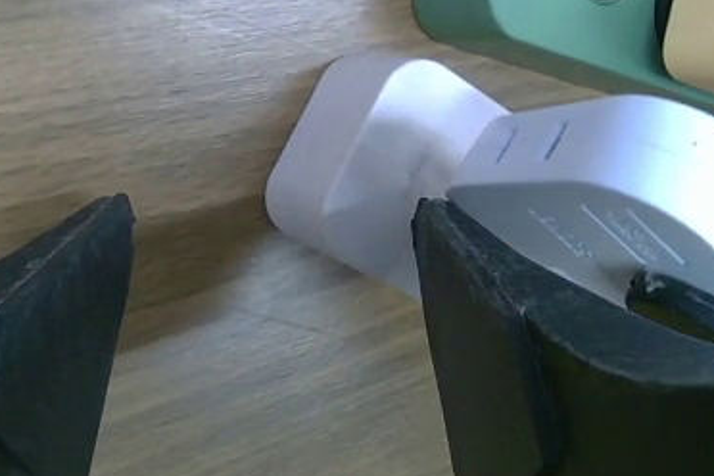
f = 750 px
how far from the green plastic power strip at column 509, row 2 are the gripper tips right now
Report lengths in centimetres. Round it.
7cm

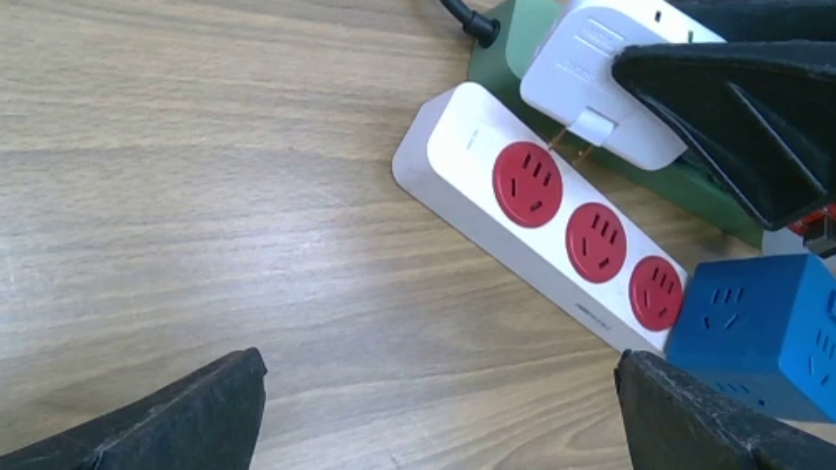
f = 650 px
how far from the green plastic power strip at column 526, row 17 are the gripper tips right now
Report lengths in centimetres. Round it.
19cm

